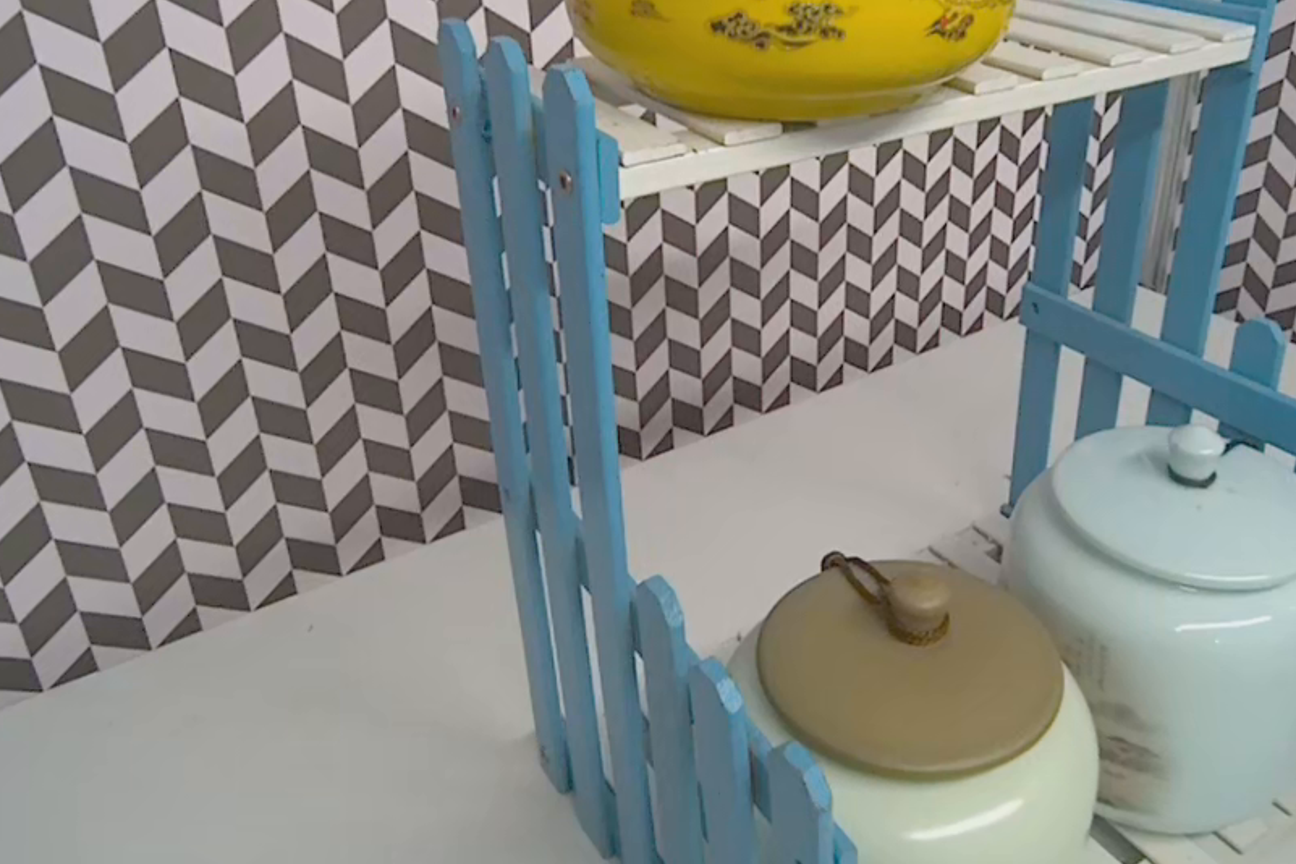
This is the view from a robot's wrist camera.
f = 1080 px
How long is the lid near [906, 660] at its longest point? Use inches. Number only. 3.8
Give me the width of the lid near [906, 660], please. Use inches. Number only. 2.6
